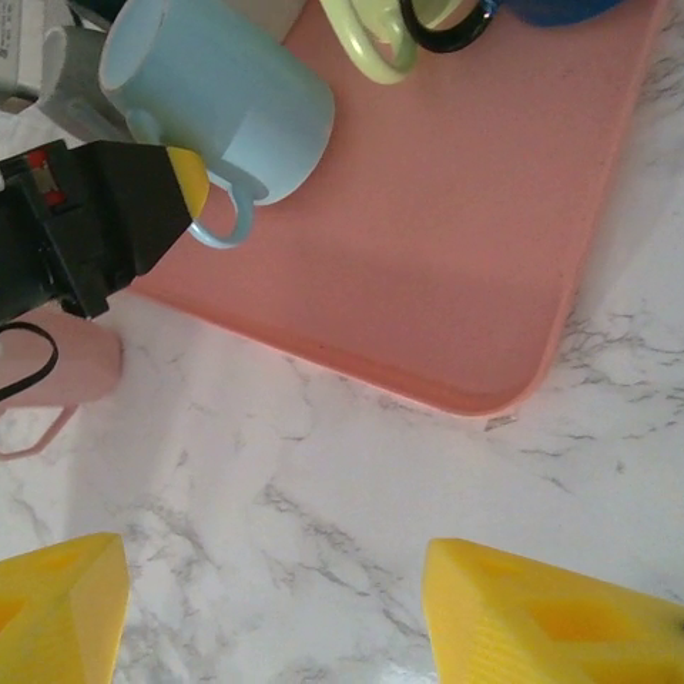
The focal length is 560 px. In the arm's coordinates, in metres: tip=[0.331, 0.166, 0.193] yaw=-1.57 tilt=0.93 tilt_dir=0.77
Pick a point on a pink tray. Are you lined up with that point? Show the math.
Pink tray: pixel (416, 271)
Where the gripper would land if lowered vertically: (585, 498)
Offset right in the picture: about -0.066 m
Offset up in the picture: about 0.106 m
Picture right, in the arm's axes = (cos(yaw), sin(yaw)) = (cos(-1.57), sin(-1.57)) = (0.001, -1.000)
Picture up, in the arm's axes = (-sin(yaw), cos(yaw)) = (1.000, 0.001)
Move = offset right * picture right + offset up * picture up = -0.066 * (0.001, -1.000) + 0.106 * (1.000, 0.001) = (0.106, 0.066) m
Goal = tip + move = (0.331, 0.166) + (0.106, 0.066) = (0.437, 0.232) m
Distance to move = sqrt(0.106^2 + 0.066^2) = 0.125 m
Lined up (within 0.02 m)? 0.125 >= 0.02, so no
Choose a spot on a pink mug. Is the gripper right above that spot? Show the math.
Pink mug: pixel (87, 374)
Where the gripper would land if lowered vertically: (585, 498)
Offset right in the picture: about -0.332 m
Offset up in the picture: about 0.076 m
Picture right, in the arm's axes = (cos(yaw), sin(yaw)) = (cos(-1.57), sin(-1.57)) = (0.001, -1.000)
Picture up, in the arm's axes = (-sin(yaw), cos(yaw)) = (1.000, 0.001)
Move = offset right * picture right + offset up * picture up = -0.332 * (0.001, -1.000) + 0.076 * (1.000, 0.001) = (0.076, 0.332) m
Goal = tip + move = (0.331, 0.166) + (0.076, 0.332) = (0.407, 0.498) m
Distance to move = sqrt(0.076^2 + 0.332^2) = 0.341 m
Lined up (within 0.02 m)? 0.341 >= 0.02, so no
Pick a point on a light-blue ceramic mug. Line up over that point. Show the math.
Light-blue ceramic mug: pixel (201, 81)
Where the gripper would land if lowered vertically: (585, 498)
Offset right in the picture: about -0.120 m
Offset up in the picture: about 0.188 m
Picture right, in the arm's axes = (cos(yaw), sin(yaw)) = (cos(-1.57), sin(-1.57)) = (0.001, -1.000)
Picture up, in the arm's axes = (-sin(yaw), cos(yaw)) = (1.000, 0.001)
Move = offset right * picture right + offset up * picture up = -0.120 * (0.001, -1.000) + 0.188 * (1.000, 0.001) = (0.188, 0.120) m
Goal = tip + move = (0.331, 0.166) + (0.188, 0.120) = (0.519, 0.286) m
Distance to move = sqrt(0.188^2 + 0.120^2) = 0.223 m
Lined up before the move (within 0.02 m)? 0.223 >= 0.02, so no
